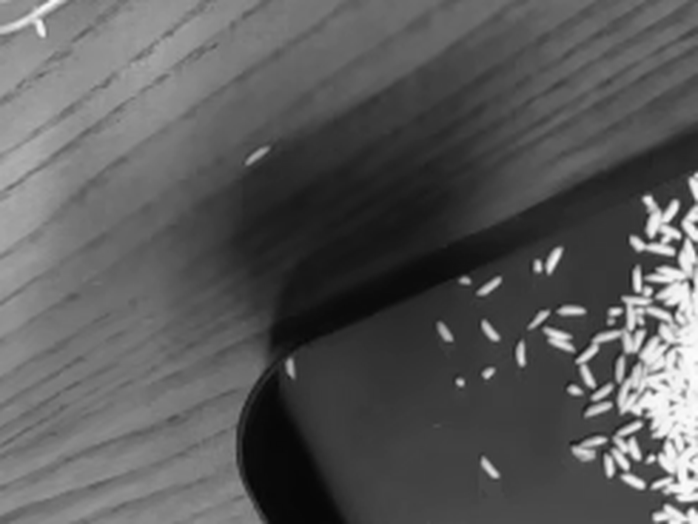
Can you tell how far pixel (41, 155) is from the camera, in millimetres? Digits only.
213
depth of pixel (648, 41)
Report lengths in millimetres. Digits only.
224
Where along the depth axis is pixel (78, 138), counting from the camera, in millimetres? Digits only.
214
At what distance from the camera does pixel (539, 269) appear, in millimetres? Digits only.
230
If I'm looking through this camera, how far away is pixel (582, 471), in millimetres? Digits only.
243
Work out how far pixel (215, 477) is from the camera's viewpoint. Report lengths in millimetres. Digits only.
237
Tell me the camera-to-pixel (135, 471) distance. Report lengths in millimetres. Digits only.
234
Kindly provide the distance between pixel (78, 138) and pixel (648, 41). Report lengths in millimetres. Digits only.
130
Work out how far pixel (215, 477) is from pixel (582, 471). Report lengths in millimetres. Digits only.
90
